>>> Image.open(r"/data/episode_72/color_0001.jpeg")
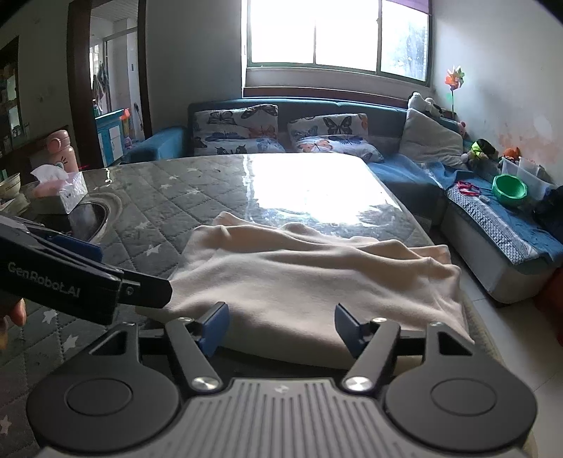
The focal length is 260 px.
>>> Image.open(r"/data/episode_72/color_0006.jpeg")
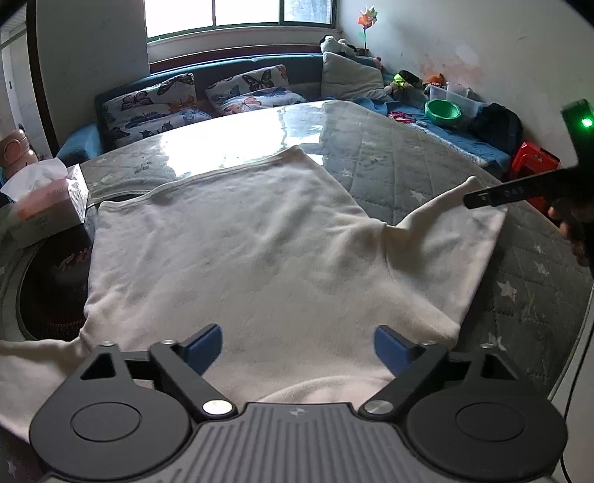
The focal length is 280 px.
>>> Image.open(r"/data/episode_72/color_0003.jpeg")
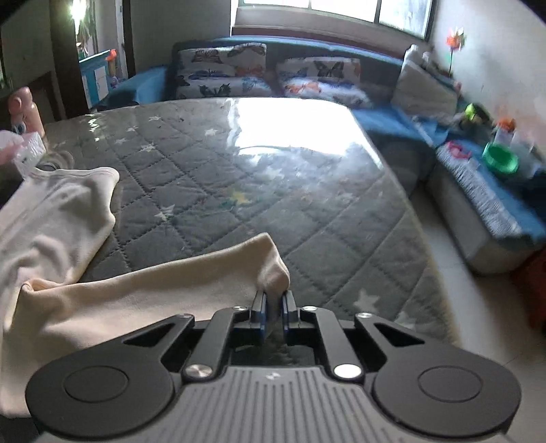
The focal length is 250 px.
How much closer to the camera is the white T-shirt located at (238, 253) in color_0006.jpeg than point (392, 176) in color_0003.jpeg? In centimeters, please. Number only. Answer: 8
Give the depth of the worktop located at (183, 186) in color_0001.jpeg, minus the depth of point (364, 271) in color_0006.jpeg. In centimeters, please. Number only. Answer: 23
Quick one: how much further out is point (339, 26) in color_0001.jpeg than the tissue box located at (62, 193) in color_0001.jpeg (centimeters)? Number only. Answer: 162
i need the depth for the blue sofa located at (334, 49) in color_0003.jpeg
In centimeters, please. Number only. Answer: 140
